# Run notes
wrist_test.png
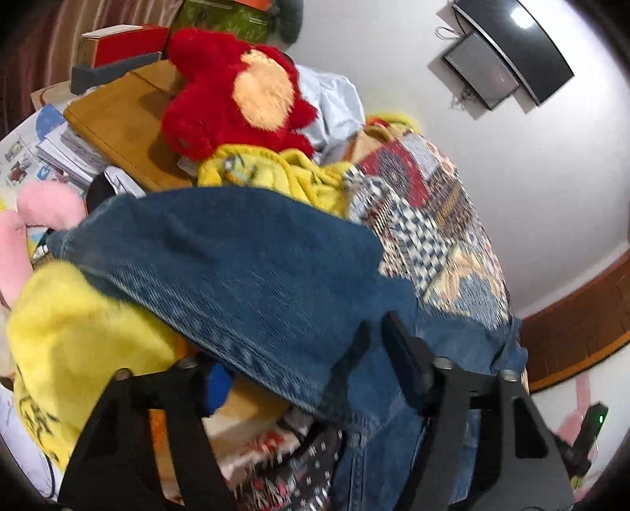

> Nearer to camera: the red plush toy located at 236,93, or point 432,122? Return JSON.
{"answer": "red plush toy located at 236,93"}
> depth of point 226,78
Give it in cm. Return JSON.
{"answer_cm": 23.6}
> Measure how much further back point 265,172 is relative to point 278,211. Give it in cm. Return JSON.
{"answer_cm": 7.5}
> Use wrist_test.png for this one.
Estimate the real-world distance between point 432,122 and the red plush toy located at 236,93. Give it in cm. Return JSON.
{"answer_cm": 132.3}
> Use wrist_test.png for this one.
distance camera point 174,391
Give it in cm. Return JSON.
{"answer_cm": 6.0}
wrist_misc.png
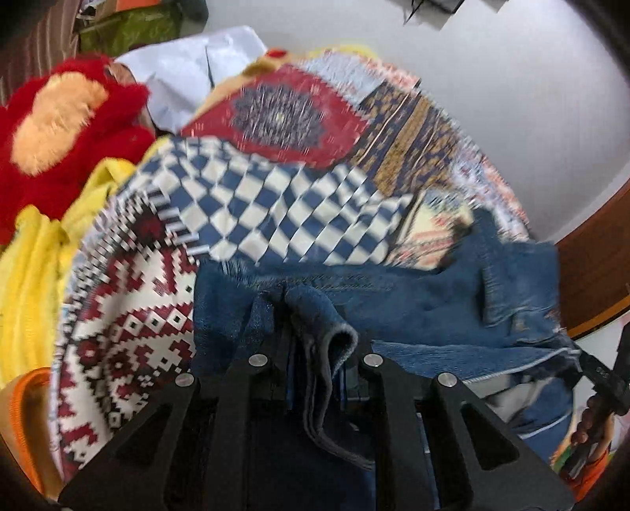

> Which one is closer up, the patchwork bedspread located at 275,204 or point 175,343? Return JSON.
{"answer": "point 175,343"}
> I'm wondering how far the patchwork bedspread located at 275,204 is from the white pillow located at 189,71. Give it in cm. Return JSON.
{"answer_cm": 45.0}
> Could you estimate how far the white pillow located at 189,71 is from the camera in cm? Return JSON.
{"answer_cm": 34.0}
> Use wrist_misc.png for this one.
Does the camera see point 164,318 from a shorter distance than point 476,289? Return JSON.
{"answer": true}
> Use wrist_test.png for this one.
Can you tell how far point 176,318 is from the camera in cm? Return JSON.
{"answer_cm": 8.8}
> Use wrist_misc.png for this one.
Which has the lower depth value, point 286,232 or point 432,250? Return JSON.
{"answer": "point 286,232"}
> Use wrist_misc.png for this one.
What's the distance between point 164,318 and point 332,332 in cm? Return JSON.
{"answer_cm": 9.7}
